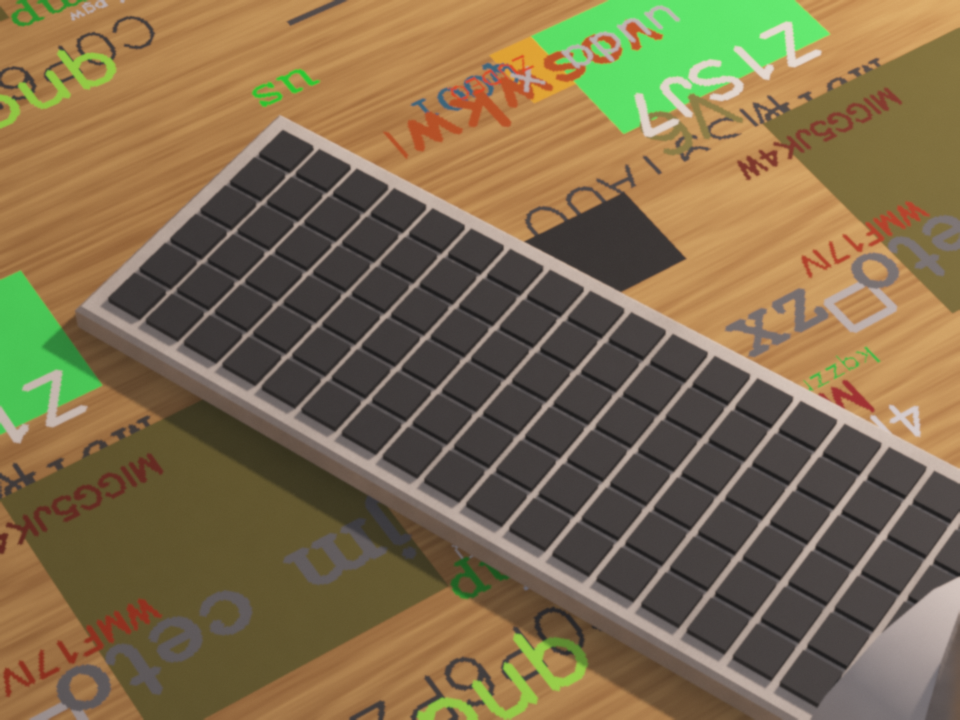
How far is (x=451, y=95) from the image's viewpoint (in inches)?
42.56

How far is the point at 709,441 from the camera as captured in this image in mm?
946

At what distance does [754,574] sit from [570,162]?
227 mm

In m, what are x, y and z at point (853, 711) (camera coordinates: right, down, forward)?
(0.098, 0.092, 0.666)

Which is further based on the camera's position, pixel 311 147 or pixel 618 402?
pixel 311 147

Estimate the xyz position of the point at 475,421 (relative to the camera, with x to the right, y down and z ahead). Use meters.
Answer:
(-0.002, 0.023, 0.950)

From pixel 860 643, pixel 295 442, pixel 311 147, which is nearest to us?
pixel 860 643

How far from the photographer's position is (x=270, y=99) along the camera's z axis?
1.080 meters

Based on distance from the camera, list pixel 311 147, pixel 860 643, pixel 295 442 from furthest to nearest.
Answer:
pixel 311 147
pixel 295 442
pixel 860 643

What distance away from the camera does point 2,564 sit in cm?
93.0

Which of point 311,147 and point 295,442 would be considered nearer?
point 295,442

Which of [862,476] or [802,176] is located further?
[802,176]

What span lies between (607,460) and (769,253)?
137 millimetres

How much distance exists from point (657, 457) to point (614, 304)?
0.075 meters

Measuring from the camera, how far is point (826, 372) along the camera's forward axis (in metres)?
0.986

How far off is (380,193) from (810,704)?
0.929 feet

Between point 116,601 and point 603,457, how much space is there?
0.610ft

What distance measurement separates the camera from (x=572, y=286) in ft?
3.252

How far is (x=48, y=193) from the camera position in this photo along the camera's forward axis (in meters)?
1.046

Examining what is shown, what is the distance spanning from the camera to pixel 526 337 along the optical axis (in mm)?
975

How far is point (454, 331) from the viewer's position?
3.205 feet

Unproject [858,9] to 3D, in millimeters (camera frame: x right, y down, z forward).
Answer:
(166, -154, 1114)

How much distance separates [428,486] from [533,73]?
234mm
